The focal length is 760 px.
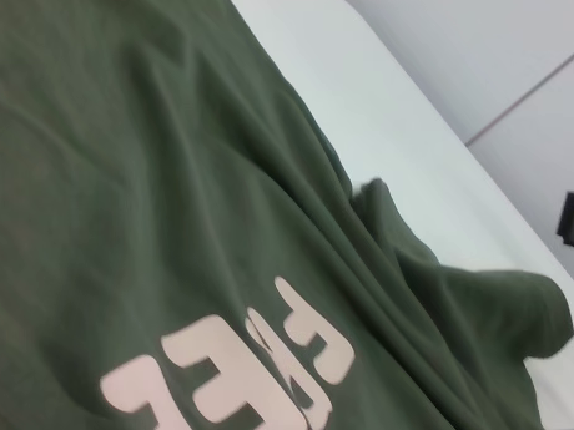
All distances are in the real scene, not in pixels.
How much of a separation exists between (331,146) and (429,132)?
0.275 meters

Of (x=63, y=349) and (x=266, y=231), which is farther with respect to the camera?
(x=266, y=231)

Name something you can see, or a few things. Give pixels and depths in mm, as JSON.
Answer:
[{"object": "sleeve", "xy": [508, 318], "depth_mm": 457}, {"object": "pale wall", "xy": [483, 6], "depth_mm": 805}, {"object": "shirt", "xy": [71, 181], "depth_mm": 265}]

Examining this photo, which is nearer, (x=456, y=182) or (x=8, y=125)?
(x=8, y=125)

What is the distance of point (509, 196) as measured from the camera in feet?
2.658

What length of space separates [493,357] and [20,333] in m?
0.297

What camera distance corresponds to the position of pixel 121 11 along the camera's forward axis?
14.66 inches

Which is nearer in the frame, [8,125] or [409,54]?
[8,125]

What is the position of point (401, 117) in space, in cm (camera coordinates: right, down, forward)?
(9.9, -8.4, 66.3)

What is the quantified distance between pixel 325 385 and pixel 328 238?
0.091 m

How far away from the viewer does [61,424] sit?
194 millimetres

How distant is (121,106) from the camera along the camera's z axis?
32.2cm

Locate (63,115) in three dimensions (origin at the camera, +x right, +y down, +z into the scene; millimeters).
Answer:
(-84, -38, 287)

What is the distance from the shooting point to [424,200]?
22.09 inches

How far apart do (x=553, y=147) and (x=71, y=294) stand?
2.165ft

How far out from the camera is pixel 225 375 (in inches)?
10.08

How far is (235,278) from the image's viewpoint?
29.8 cm

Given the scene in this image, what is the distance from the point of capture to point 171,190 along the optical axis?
30.5cm
